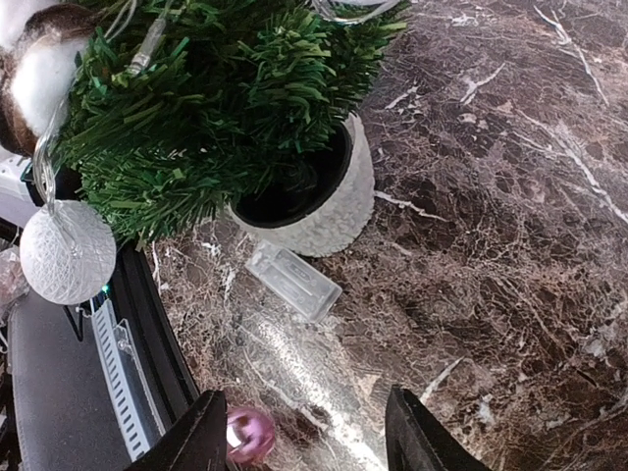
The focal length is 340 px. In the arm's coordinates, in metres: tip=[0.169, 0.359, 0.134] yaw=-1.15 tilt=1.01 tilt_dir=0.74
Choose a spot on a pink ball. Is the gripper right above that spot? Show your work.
Pink ball: pixel (260, 429)
Going straight down, the gripper lands at: (393, 401)
Offset right in the image ≈ -0.090 m
Offset up in the image ≈ -0.019 m
Image right, in the arm's axes = (cos(yaw), sin(yaw)) = (cos(-1.15), sin(-1.15)) = (0.408, -0.913)
Image up, in the arm's axes = (-sin(yaw), cos(yaw)) = (0.913, 0.408)
Move = offset right * image right + offset up * image up = -0.090 * (0.408, -0.913) + (-0.019) * (0.913, 0.408) = (-0.054, 0.074) m
Goal = tip + move = (0.169, 0.359) + (-0.054, 0.074) = (0.115, 0.433) m
Distance to move = sqrt((-0.054)^2 + 0.074^2) = 0.092 m
Lined up (within 0.02 m)? 0.092 >= 0.02, so no
